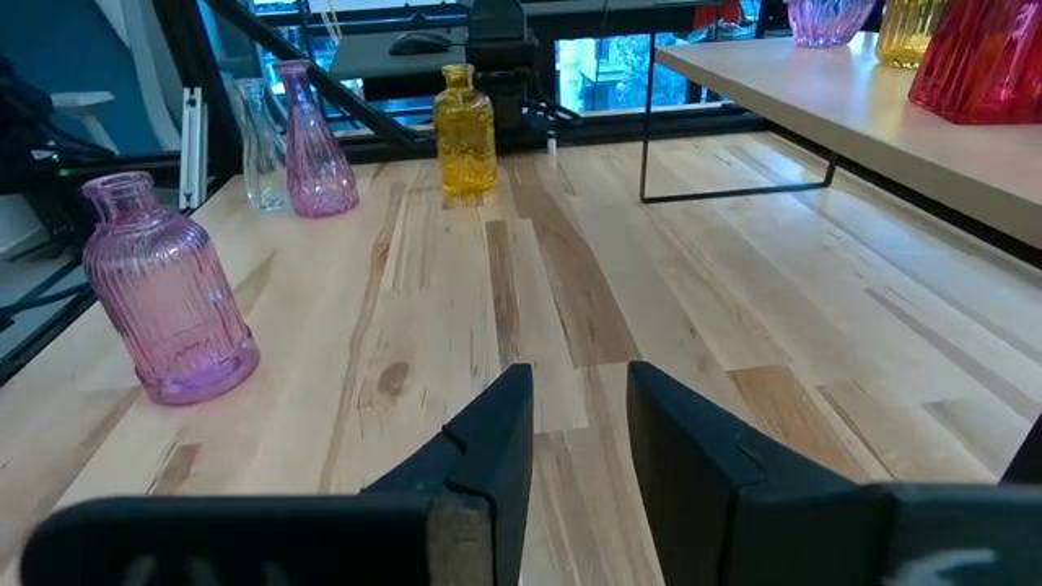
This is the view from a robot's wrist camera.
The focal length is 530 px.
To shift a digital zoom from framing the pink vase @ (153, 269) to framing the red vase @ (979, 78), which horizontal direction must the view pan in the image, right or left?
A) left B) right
B
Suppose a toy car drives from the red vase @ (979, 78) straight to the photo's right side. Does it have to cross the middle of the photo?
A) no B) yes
A
